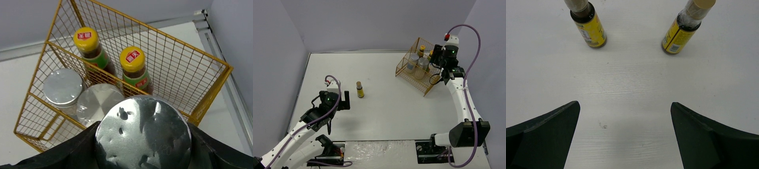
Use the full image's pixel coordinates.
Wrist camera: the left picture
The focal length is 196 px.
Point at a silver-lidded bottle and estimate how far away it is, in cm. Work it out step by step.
Location: (141, 129)
Edge pixels: (95, 145), (191, 145)
Span in the image = 191 − 95 = 96 px
True span ≈ 5.5 cm
Distance from the camera = focal length × true span ÷ span in the image = 196 × 5.5 ÷ 96 = 11.2 cm
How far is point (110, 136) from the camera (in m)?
0.111
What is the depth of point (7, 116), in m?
0.458
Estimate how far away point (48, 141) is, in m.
0.435
